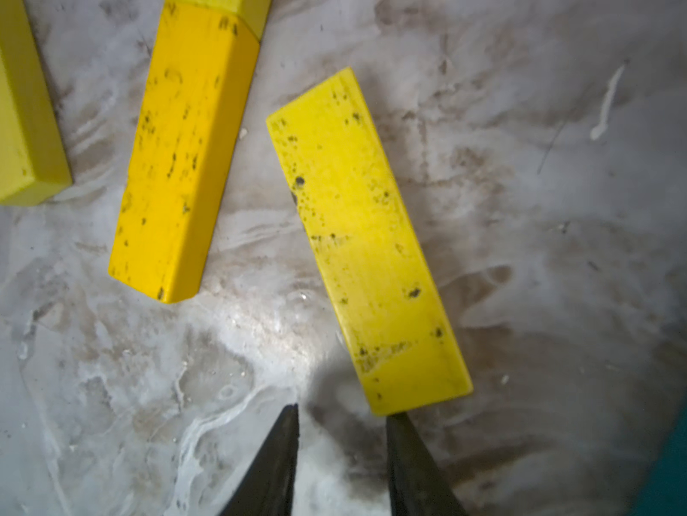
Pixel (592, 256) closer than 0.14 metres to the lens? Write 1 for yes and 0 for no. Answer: 1
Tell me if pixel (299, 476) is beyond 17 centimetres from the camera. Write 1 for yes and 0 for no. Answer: 0
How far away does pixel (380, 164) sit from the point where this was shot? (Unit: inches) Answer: 3.0 inches
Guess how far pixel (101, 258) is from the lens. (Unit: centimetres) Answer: 12.5 centimetres
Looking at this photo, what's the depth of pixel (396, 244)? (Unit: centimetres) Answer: 7.7 centimetres
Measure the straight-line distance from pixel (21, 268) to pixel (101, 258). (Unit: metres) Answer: 0.051 metres
